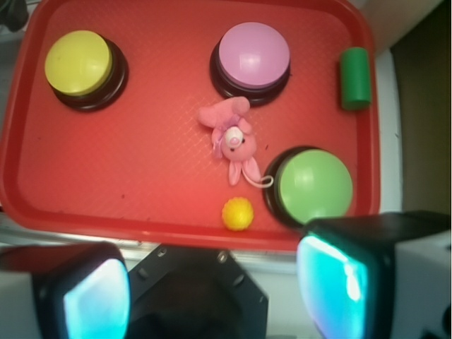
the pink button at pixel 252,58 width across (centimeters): 8.0
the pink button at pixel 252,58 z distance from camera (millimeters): 254
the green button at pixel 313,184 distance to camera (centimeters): 23.3
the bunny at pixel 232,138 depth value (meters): 0.252
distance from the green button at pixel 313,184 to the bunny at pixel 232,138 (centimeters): 9.7
